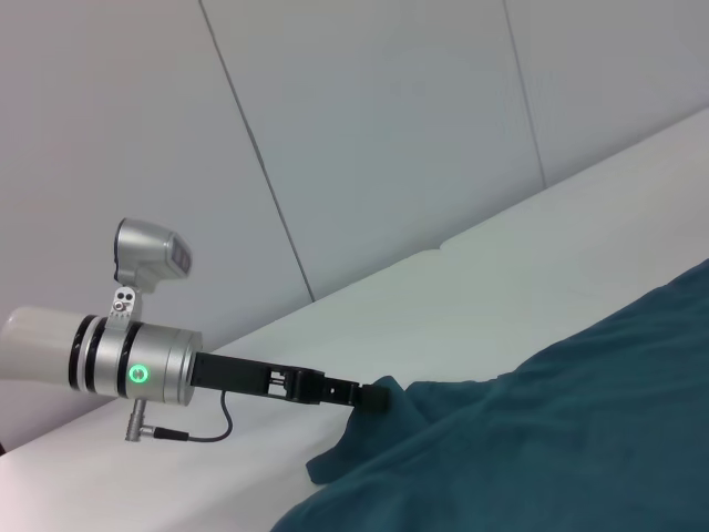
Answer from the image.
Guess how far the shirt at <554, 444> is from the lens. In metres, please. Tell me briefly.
About 0.451 m.
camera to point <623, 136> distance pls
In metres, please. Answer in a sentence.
It's 1.023 m away.
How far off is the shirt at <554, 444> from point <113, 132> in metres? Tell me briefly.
About 0.577 m.
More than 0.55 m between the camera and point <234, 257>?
yep
